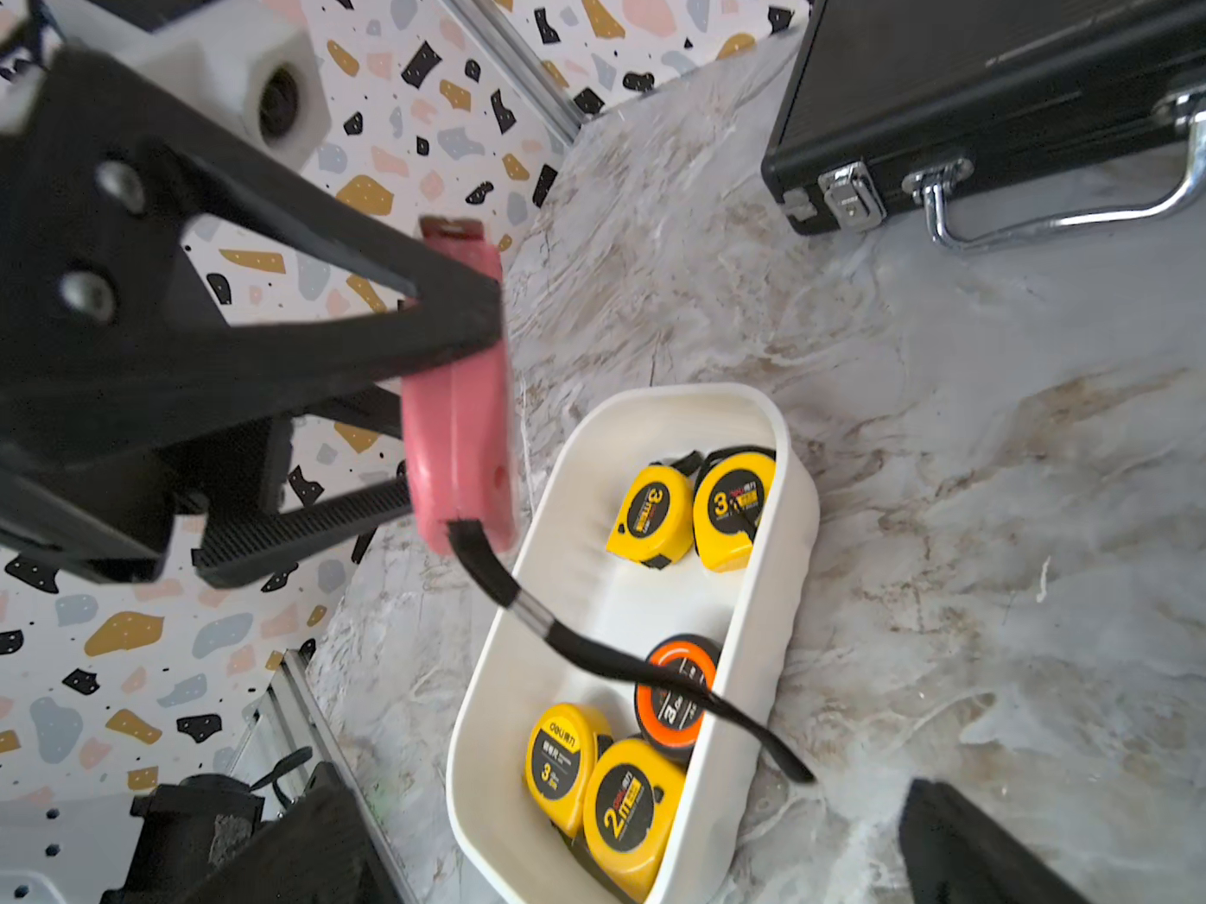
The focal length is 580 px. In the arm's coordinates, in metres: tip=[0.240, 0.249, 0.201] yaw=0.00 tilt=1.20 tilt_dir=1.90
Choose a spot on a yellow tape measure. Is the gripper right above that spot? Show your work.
Yellow tape measure: at (735, 480)
Going straight down, the gripper lands at: (964, 878)
Gap right in the picture ≈ -0.054 m
Gap up in the picture ≈ 0.169 m
Picture right, in the arm's axes = (cos(yaw), sin(yaw)) = (cos(0.00), sin(0.00)) = (1.000, 0.000)
Picture up, in the arm's axes = (-sin(yaw), cos(yaw)) = (0.000, 1.000)
Move = gap right · picture right + gap up · picture up = -0.054 · (1.000, 0.000) + 0.169 · (0.000, 1.000) = (-0.054, 0.169) m
Target = tip + move = (0.240, 0.249) + (-0.054, 0.169) = (0.186, 0.418) m
Length of the move = √((-0.054)² + 0.169²) = 0.177 m
Lined up (within 0.02 m)? 0.177 ≥ 0.02, so no
